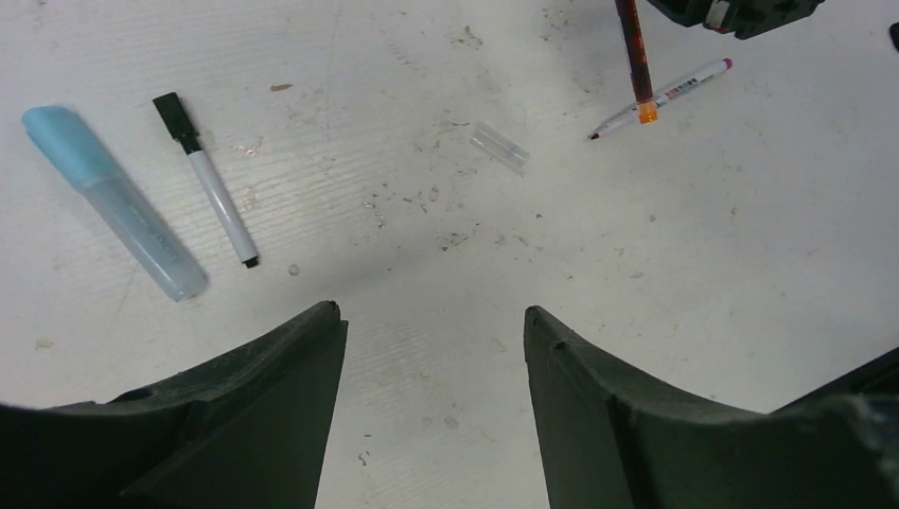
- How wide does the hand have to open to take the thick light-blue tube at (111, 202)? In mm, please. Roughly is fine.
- 24 mm
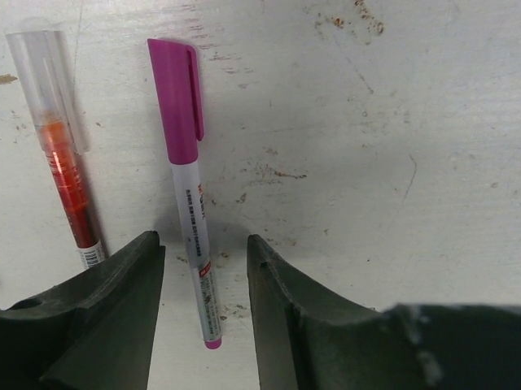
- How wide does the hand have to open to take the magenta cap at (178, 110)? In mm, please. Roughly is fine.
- 15 mm
